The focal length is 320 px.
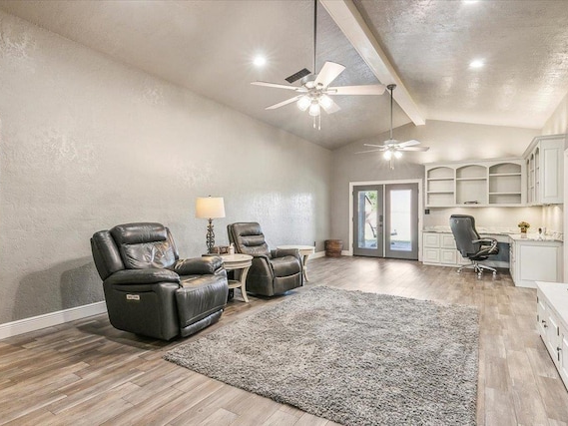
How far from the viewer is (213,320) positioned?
337 centimetres

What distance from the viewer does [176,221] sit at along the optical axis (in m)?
4.73

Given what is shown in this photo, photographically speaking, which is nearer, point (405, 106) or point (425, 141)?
point (405, 106)

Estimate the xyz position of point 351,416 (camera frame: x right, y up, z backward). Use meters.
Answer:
(0.39, -1.16, -1.84)

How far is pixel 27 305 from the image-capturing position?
318 centimetres

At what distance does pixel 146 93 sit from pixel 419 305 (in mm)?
4472

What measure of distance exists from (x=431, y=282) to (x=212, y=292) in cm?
391

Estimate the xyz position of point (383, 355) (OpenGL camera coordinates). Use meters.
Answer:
(0.81, -1.16, -2.63)

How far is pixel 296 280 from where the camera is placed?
4.69 metres

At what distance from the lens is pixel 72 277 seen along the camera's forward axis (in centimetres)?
353

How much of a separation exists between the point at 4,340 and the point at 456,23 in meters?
5.26

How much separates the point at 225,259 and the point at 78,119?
7.57 feet

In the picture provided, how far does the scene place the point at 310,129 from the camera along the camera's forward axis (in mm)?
7464

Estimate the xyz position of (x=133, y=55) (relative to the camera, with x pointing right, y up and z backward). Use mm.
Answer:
(-1816, 1901, -3889)

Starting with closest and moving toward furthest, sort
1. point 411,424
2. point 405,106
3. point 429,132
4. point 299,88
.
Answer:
1. point 411,424
2. point 299,88
3. point 405,106
4. point 429,132

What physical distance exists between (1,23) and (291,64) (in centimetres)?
312

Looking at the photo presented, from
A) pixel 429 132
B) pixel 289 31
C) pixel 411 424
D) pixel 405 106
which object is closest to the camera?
pixel 411 424

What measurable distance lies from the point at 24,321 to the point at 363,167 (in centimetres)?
770

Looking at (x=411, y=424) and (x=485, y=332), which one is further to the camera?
(x=485, y=332)

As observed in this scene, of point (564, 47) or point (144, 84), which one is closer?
point (564, 47)

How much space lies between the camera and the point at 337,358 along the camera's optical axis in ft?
8.45

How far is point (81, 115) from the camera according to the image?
3601 mm

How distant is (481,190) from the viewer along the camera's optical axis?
7344 mm
